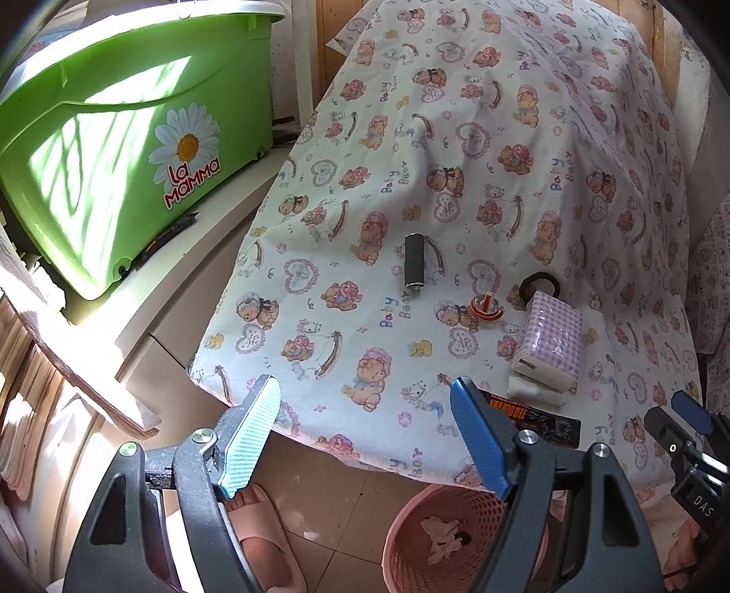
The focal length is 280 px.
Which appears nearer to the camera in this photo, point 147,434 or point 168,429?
point 147,434

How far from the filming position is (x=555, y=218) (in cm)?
20.2

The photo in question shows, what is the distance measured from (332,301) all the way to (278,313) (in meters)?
0.046

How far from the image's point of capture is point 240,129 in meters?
0.329

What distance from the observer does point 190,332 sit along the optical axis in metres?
0.290

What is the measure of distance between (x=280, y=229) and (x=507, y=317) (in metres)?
0.226

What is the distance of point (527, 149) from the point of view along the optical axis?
0.201 meters

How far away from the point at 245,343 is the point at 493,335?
0.665 ft

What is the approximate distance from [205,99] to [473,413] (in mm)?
393

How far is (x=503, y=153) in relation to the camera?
0.211 m

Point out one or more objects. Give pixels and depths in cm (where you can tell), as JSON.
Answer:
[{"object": "red-and-white ring", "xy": [486, 308]}, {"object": "small white roll", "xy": [536, 390], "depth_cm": 17.0}, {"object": "black wrapper", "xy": [543, 423], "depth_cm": 15.6}, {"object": "pink checked tissue pack", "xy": [550, 340], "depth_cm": 17.6}, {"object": "dark tube", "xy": [414, 267], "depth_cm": 23.9}, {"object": "white cabinet", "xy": [191, 283], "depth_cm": 28.0}]

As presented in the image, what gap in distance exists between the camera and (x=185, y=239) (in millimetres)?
273

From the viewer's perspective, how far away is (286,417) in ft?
0.560

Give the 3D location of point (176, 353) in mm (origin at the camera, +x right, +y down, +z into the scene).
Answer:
(-222, 65, 272)

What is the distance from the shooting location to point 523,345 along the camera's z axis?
18.0cm

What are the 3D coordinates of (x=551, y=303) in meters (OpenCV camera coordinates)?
(0.157, 0.004, 0.200)

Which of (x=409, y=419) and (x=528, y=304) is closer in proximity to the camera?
(x=409, y=419)

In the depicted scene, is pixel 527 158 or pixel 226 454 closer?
pixel 226 454
